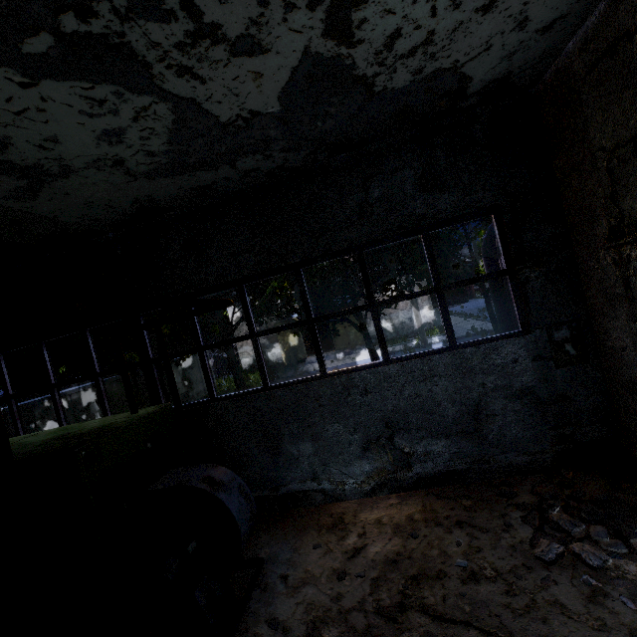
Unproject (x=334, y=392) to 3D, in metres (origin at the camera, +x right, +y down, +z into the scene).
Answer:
(0.34, 1.54, 6.60)

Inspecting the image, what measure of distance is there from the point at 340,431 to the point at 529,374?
3.77 meters

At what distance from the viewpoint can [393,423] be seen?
644 centimetres

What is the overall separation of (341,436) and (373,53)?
20.8 ft

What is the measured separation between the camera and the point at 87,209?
5957 millimetres

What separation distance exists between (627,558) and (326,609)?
3.91 m

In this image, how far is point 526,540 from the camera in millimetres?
4637

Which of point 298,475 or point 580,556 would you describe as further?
point 298,475

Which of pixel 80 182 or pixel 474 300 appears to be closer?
pixel 80 182

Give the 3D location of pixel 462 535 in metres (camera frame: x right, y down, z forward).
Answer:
(2.26, 3.42, 5.02)

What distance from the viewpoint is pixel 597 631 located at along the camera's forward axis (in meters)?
3.34

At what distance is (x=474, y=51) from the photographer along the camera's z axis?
437 centimetres

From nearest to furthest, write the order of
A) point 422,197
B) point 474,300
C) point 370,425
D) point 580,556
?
point 580,556 < point 422,197 < point 370,425 < point 474,300

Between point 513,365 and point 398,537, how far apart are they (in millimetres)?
3690

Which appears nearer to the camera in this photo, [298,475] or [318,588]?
[318,588]

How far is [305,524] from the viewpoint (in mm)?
6281

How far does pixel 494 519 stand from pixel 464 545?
2.55ft

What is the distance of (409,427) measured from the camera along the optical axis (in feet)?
21.0

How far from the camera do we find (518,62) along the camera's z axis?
484 centimetres

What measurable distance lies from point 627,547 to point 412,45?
6998mm

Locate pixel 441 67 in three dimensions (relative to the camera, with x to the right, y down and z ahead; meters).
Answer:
(1.74, -3.57, 4.52)

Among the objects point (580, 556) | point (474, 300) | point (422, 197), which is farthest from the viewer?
point (474, 300)

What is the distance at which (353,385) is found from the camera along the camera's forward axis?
6.53m
